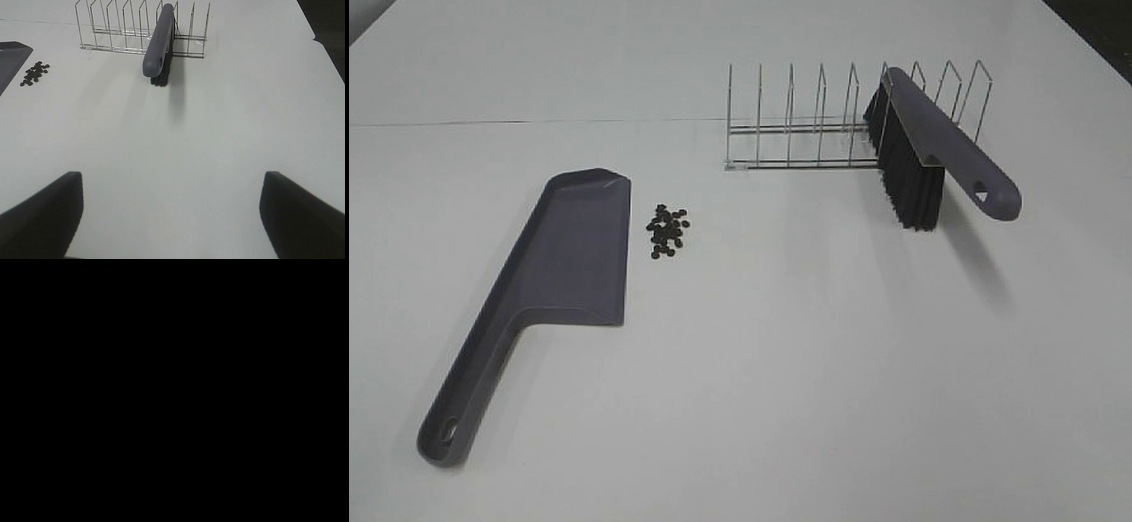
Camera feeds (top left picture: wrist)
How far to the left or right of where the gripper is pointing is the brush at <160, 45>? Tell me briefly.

0.5 in left, approximately.

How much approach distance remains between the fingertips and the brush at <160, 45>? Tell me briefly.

That'd be 13.6 in.

